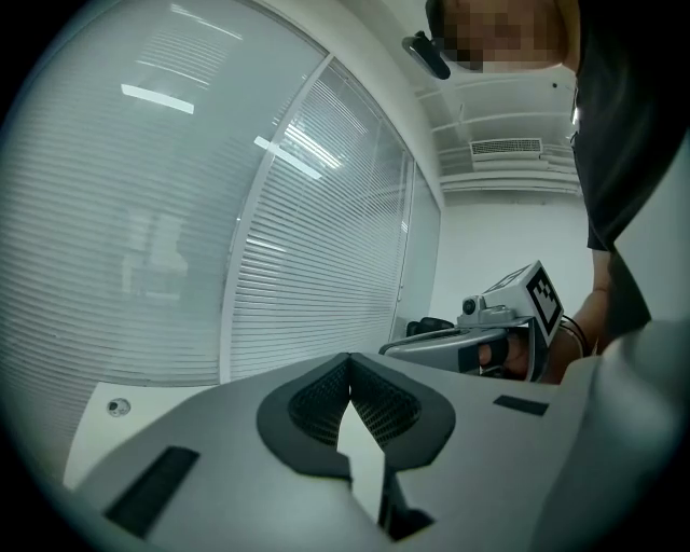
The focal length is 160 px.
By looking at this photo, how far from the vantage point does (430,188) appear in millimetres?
1532

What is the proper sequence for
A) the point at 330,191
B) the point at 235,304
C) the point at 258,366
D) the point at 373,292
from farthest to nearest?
1. the point at 373,292
2. the point at 330,191
3. the point at 258,366
4. the point at 235,304

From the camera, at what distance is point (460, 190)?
1.772 m

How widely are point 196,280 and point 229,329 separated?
163 mm

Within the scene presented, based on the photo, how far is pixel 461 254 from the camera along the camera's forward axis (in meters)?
1.811

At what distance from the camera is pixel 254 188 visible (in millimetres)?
408

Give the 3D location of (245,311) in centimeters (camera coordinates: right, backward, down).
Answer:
(-31.3, -45.6, 11.0)

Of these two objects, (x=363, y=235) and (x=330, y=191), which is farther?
(x=363, y=235)

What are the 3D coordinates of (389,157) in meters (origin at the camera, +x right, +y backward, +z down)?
(0.302, -0.945, -0.804)

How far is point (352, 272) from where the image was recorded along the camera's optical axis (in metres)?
0.797

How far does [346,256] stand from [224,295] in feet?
1.711

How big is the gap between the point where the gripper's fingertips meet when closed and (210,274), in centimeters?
45.7

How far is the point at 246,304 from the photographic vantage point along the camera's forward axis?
18.00 inches

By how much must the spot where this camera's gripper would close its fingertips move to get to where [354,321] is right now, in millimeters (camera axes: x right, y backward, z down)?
(39, -742, 194)

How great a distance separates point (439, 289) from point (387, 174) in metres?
1.565

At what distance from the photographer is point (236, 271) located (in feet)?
1.328

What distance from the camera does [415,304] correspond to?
4.927 feet

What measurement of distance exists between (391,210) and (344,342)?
86.5 centimetres

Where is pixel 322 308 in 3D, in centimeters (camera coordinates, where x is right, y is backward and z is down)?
(-9.7, -68.7, 14.3)

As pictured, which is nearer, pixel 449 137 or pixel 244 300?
pixel 244 300

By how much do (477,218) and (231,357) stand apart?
2.727 meters

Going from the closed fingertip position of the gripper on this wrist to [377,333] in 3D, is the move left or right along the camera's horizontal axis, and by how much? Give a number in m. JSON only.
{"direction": "right", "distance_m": 0.210}

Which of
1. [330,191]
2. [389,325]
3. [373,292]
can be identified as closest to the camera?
[330,191]

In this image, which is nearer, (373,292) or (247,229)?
(247,229)

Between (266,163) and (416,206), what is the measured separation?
1.270 meters

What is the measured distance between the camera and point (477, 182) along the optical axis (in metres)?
1.574

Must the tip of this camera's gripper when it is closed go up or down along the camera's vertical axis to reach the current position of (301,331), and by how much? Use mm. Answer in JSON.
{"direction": "down", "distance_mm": 170}
